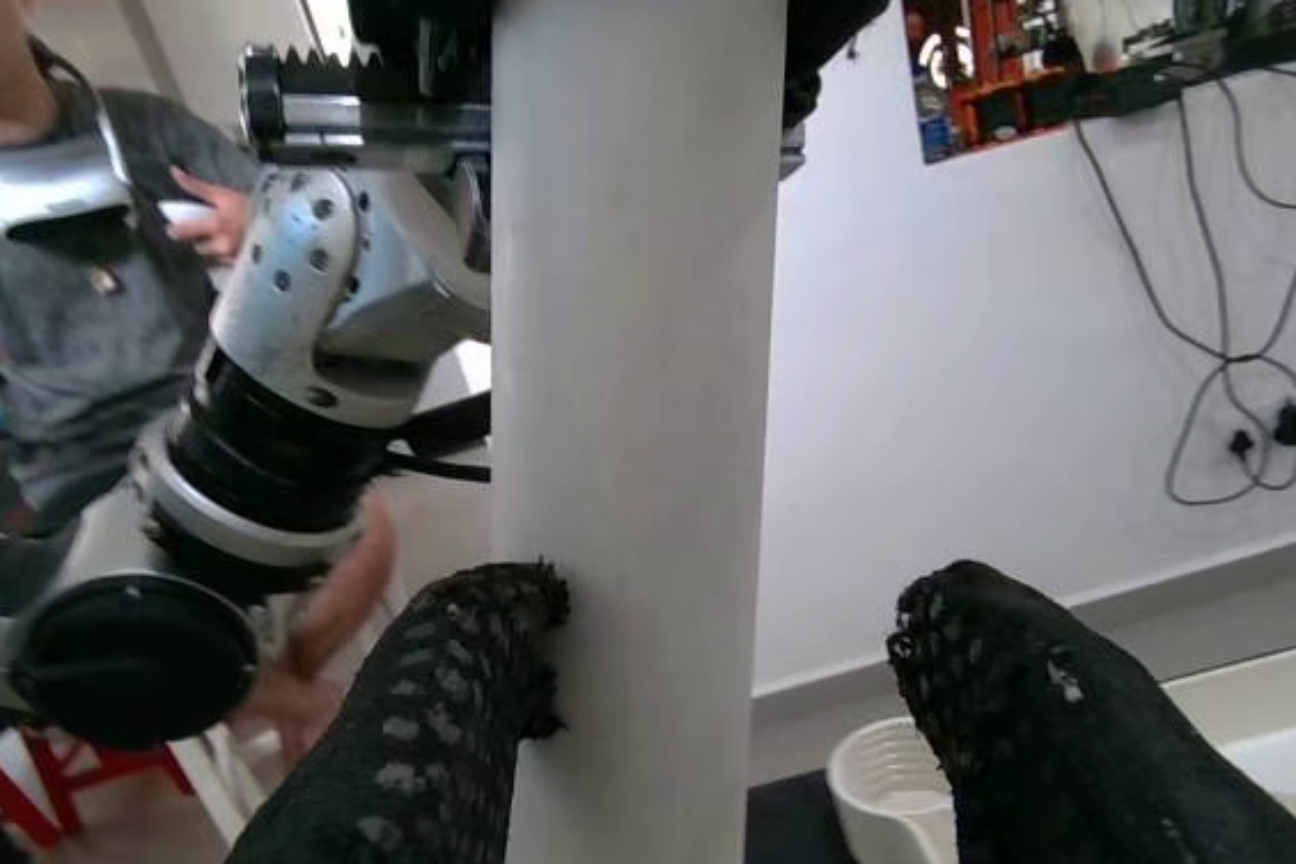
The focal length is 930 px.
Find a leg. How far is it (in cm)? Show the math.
Location: (641, 571)
Endpoints: (494, 544), (758, 551)
Size in pixels = sqrt((758 - 494)^2 + (551 - 544)^2) = 264 px
Actual size: about 3.3 cm
Depth = focal length * actual size / size in pixels = 930 * 3.3 / 264 = 11.6 cm
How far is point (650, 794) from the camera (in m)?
0.11
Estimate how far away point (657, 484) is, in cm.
10.7
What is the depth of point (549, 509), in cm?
10.9
